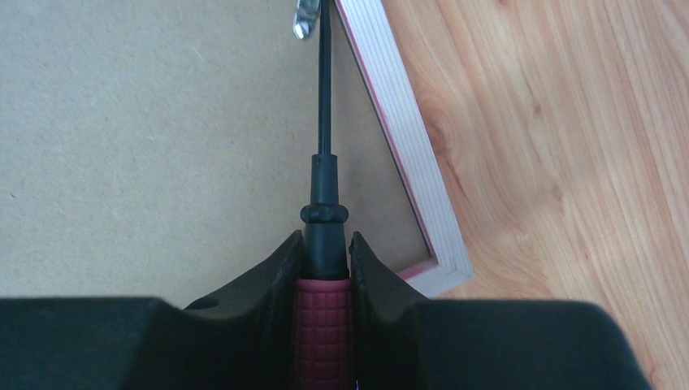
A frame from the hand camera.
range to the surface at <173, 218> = 145 mm
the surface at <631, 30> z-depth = 159 mm
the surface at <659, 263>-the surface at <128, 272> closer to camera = The surface at <128, 272>
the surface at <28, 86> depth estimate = 129 mm
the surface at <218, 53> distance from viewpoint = 134 mm
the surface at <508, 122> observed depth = 163 mm
